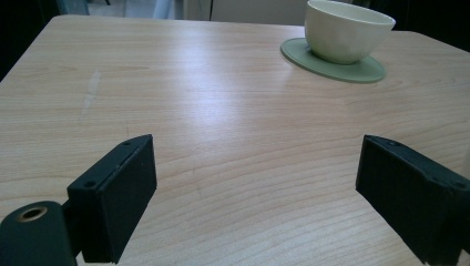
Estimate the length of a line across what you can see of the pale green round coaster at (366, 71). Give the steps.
Physical span ~ 15.4 cm
Edges: (280, 47), (384, 77)
Span in the image = sqrt((384 - 280)**2 + (77 - 47)**2) = 108 px
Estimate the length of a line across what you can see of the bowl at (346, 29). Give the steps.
Physical span ~ 10.2 cm
Edges: (305, 24), (380, 43)
Span in the image = sqrt((380 - 305)**2 + (43 - 24)**2) = 77 px
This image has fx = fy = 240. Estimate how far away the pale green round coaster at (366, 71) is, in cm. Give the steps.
Distance = focal length * physical span / span in the image = 240 * 15.4 / 108 = 34.2 cm
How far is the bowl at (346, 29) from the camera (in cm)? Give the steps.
Distance = focal length * physical span / span in the image = 240 * 10.2 / 77 = 31.8 cm
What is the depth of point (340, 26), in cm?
29.9
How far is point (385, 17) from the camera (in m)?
0.348
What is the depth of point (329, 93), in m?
0.285
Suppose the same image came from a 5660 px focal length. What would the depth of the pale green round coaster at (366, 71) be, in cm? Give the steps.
Distance = focal length * physical span / span in the image = 5660 * 15.4 / 108 = 807.1 cm
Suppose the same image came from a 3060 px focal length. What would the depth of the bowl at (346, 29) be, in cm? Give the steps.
Distance = focal length * physical span / span in the image = 3060 * 10.2 / 77 = 405.4 cm
